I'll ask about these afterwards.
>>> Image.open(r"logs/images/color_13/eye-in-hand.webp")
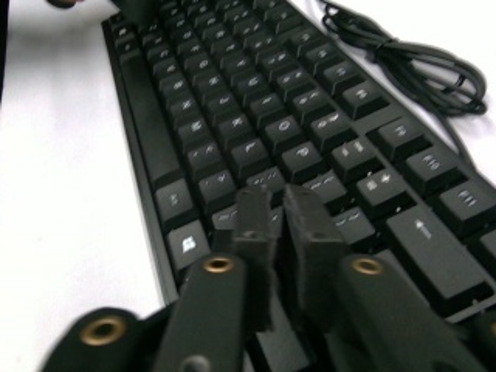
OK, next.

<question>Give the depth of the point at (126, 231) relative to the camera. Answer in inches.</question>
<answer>About 6.4 in.</answer>
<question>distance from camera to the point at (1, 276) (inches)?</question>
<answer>About 6.3 in.</answer>
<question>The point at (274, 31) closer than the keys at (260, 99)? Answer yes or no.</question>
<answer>No.</answer>
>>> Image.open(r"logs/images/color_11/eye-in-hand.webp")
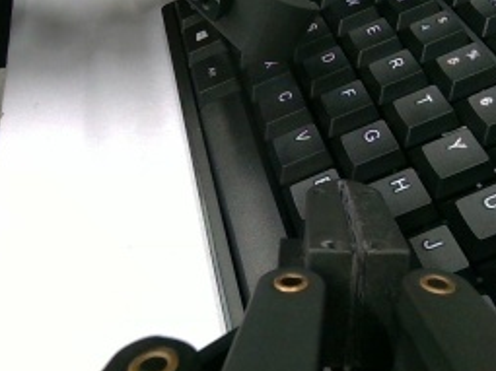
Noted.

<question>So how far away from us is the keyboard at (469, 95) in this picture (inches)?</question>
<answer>About 4.7 in.</answer>
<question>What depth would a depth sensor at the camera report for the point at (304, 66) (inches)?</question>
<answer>About 5.7 in.</answer>
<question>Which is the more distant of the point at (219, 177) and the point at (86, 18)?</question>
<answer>The point at (86, 18).</answer>
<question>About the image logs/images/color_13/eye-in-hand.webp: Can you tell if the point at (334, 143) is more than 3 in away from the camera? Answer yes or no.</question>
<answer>Yes.</answer>
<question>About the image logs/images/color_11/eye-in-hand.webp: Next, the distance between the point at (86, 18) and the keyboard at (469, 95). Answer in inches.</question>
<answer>About 8.2 in.</answer>
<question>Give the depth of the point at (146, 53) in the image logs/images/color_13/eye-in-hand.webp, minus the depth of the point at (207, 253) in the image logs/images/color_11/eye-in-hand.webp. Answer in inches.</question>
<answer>3.3 in.</answer>
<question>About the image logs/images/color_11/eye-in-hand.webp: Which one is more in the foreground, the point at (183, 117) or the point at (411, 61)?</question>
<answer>The point at (411, 61).</answer>
